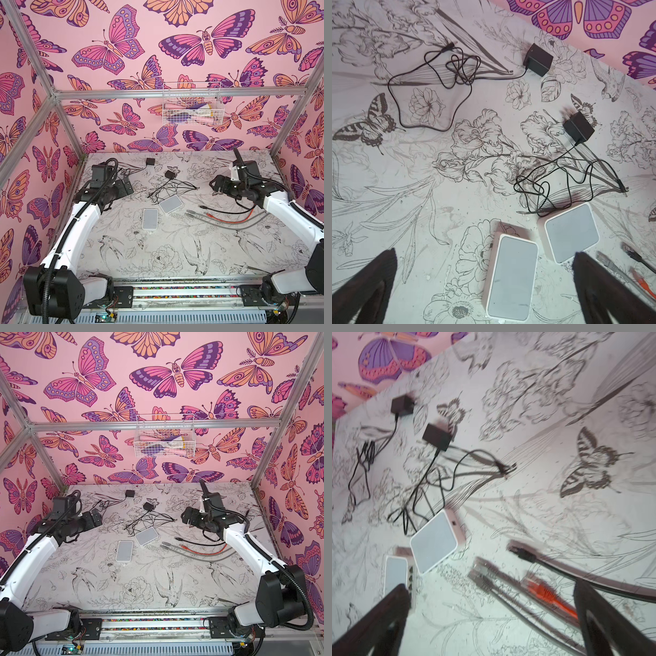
How far back from the lens is the orange plug at (540,591)?
23.8 cm
does the camera sit more than 10 cm from the black plug at (522,553)
yes
Range to the spot at pixel (475,432)?
32.8 cm
